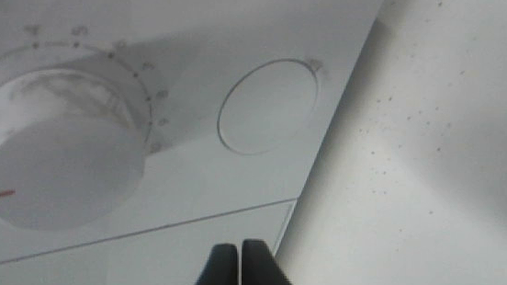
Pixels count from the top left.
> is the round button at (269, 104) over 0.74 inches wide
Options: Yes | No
Yes
